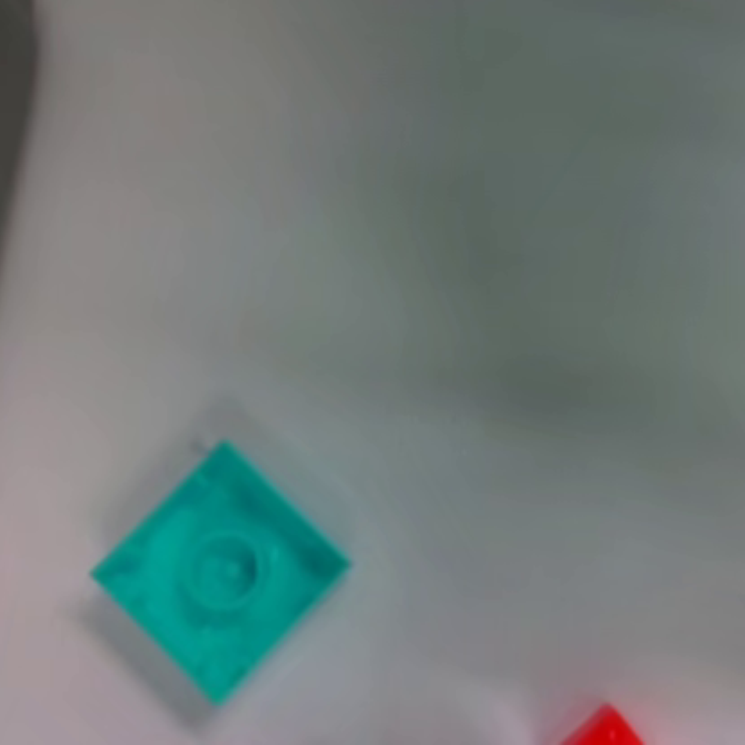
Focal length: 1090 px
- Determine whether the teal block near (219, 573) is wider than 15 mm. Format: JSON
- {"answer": true}
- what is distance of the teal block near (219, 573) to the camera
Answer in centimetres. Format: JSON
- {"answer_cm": 19.3}
